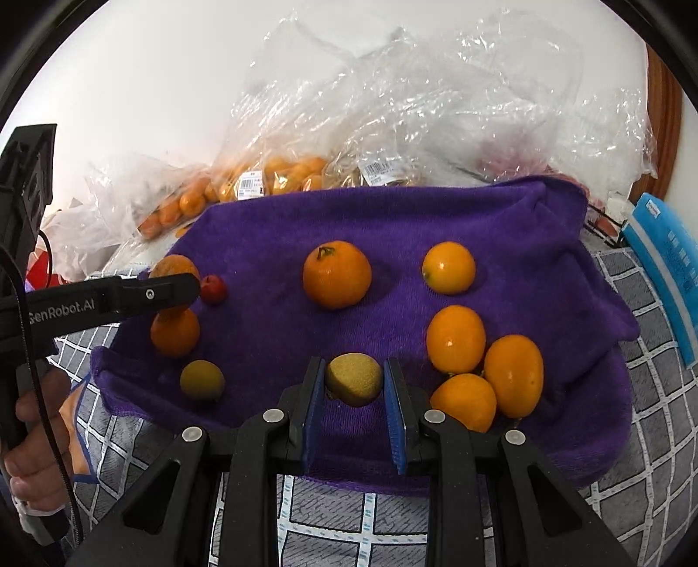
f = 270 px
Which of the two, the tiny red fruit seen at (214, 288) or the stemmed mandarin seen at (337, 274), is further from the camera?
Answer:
the tiny red fruit
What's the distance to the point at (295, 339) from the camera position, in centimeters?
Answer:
16.7 cm
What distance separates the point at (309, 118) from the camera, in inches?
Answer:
10.2 in
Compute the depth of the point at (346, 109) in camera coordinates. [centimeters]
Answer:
24.5 cm
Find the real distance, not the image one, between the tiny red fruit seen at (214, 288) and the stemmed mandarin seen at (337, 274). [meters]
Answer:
0.105 m
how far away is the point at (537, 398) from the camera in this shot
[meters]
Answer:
0.099 m
